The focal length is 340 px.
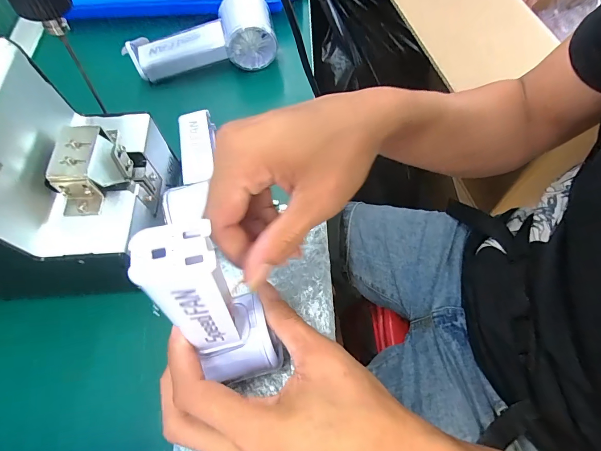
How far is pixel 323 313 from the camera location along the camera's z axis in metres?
0.268

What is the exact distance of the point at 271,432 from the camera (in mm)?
169

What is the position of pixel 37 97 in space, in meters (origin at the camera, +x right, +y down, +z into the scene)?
(-0.188, -0.091, 0.261)

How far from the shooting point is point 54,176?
232 mm

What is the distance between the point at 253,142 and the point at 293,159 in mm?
22

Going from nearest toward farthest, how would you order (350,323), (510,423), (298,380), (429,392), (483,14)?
(298,380), (510,423), (429,392), (483,14), (350,323)

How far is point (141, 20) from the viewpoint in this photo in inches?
19.07

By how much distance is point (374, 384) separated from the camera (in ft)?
0.649

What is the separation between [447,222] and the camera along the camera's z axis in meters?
0.507

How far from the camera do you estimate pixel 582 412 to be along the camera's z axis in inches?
11.26

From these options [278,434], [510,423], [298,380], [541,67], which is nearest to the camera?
[278,434]

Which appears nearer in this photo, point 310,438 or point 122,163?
point 310,438

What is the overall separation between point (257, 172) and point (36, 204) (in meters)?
0.171

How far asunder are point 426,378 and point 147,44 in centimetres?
50.8

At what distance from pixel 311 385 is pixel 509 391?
27.8 cm

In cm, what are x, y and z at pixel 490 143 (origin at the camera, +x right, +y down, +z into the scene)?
(16.9, -7.2, 29.9)

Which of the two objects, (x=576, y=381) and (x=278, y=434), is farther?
(x=576, y=381)

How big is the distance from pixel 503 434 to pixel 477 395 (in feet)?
0.139

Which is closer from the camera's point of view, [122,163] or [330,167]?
[330,167]

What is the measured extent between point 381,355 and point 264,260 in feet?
1.200

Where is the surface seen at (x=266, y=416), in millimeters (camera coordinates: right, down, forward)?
(-17, 99, 174)

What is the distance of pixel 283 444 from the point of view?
170mm

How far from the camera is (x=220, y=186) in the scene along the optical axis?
6.99 inches
